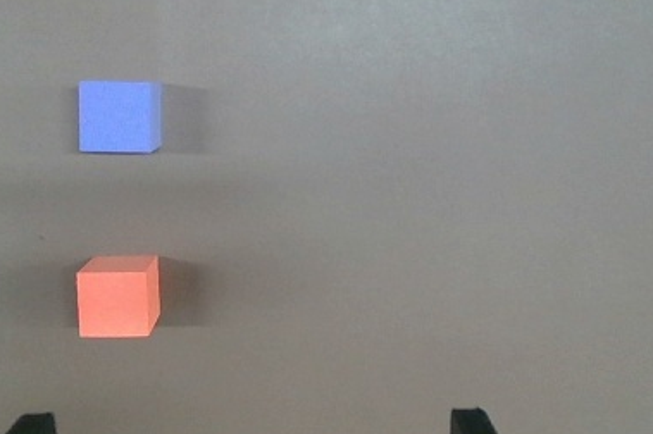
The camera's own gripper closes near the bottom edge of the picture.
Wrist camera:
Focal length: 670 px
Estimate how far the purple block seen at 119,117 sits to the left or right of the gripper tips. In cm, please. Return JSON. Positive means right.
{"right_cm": -13.9}
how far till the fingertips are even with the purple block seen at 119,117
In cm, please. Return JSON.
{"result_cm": 42.1}
